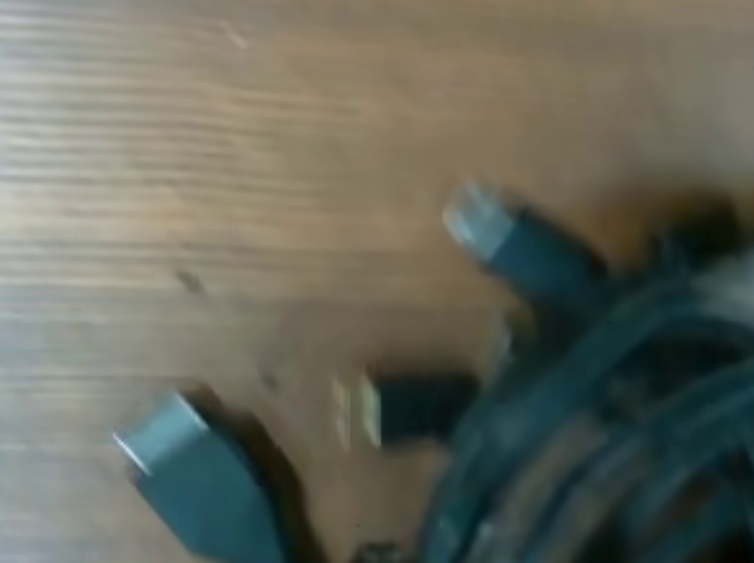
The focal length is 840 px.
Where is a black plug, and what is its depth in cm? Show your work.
Position in the image: (212, 494)
Opposite edges: (185, 545), (265, 481)
Apparent size = √((265 − 185)² + (545 − 481)²) = 102 px
True size ≈ 2.0 cm
Depth = focal length × true size ÷ apparent size = 840 × 2.0 ÷ 102 = 16.5 cm
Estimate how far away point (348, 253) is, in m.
0.169
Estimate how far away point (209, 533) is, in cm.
16.3
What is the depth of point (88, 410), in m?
0.165
